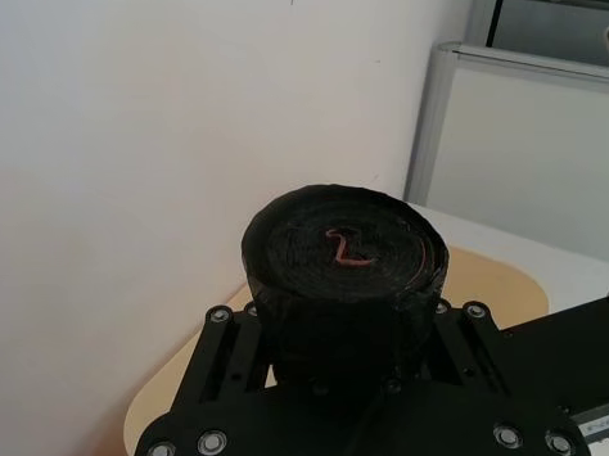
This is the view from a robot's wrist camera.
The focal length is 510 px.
the surface at (158, 350) distance from viewpoint (centimetres) = 36
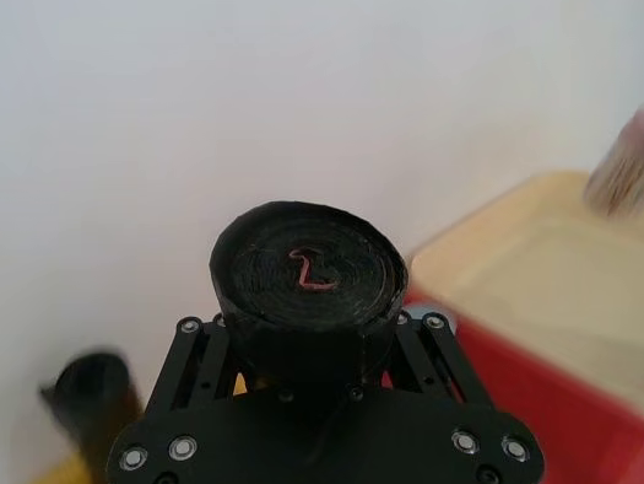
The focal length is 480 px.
the surface at (258, 247) distance from viewpoint (centimetres) = 13
